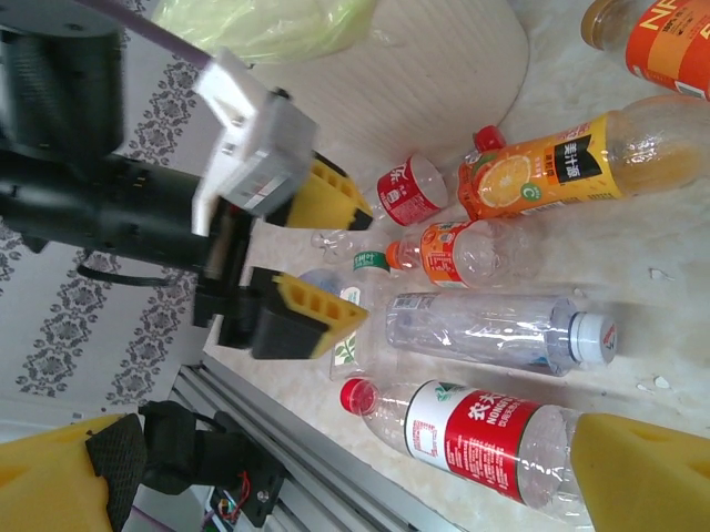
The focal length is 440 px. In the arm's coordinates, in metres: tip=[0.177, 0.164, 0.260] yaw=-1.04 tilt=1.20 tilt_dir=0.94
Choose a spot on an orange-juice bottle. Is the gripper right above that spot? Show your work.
Orange-juice bottle: at (641, 149)
Spot straight below the gripper: (683, 504)
Error right in the image ≈ 0.062 m (as if seen from straight overhead; perspective puts the point's pixel left of the landing spot)
Error up in the image ≈ 0.196 m
Image right, in the arm's axes = (cos(yaw), sin(yaw)) = (cos(-1.04), sin(-1.04)) = (0.506, -0.862)
Image up, in the arm's axes = (-sin(yaw), cos(yaw)) = (0.862, 0.506)
Move = error right × image right + error up × image up = 0.062 × (0.506, -0.862) + 0.196 × (0.862, 0.506) = (0.200, 0.046) m
New position = tip + move = (0.177, 0.164) + (0.200, 0.046) = (0.377, 0.210) m
Distance to move = √(0.200² + 0.046²) = 0.205 m
Lined up (within 0.02 m)? 0.205 ≥ 0.02, so no
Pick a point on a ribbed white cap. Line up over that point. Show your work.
Ribbed white cap: at (592, 335)
Spot straight below the gripper: (683, 504)
Error right in the image ≈ -0.006 m
Error up in the image ≈ 0.091 m
Image right, in the arm's axes = (cos(yaw), sin(yaw)) = (cos(-1.04), sin(-1.04)) = (0.506, -0.862)
Image up, in the arm's axes = (-sin(yaw), cos(yaw)) = (0.862, 0.506)
Move = error right × image right + error up × image up = -0.006 × (0.506, -0.862) + 0.091 × (0.862, 0.506) = (0.075, 0.051) m
New position = tip + move = (0.177, 0.164) + (0.075, 0.051) = (0.252, 0.215) m
Distance to move = √(0.075² + 0.051²) = 0.091 m
Lined up before moving (within 0.02 m)? 0.091 ≥ 0.02, so no
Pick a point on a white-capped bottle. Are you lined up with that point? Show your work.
White-capped bottle: at (534, 333)
Spot straight below the gripper: (683, 504)
Error right in the image ≈ -0.040 m
Error up in the image ≈ 0.105 m
Image right, in the arm's axes = (cos(yaw), sin(yaw)) = (cos(-1.04), sin(-1.04)) = (0.506, -0.862)
Image up, in the arm's axes = (-sin(yaw), cos(yaw)) = (0.862, 0.506)
Move = error right × image right + error up × image up = -0.040 × (0.506, -0.862) + 0.105 × (0.862, 0.506) = (0.070, 0.088) m
New position = tip + move = (0.177, 0.164) + (0.070, 0.088) = (0.247, 0.252) m
Distance to move = √(0.070² + 0.088²) = 0.112 m
Lined up (within 0.02 m)? 0.112 ≥ 0.02, so no
